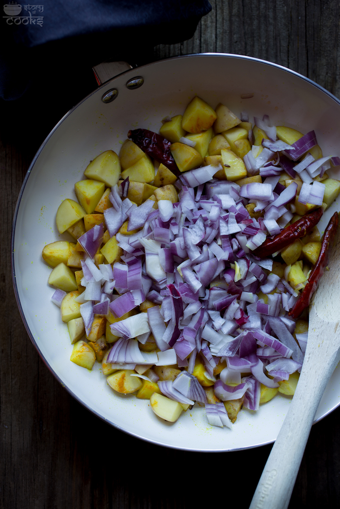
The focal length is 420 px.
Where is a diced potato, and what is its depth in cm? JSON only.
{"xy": [104, 168], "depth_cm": 31.9}
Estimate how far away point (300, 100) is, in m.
0.315
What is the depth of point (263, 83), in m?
0.315
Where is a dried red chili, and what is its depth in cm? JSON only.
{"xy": [289, 234], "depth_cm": 30.4}
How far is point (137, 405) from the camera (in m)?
0.316
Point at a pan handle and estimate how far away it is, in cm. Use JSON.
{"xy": [110, 70], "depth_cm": 30.3}
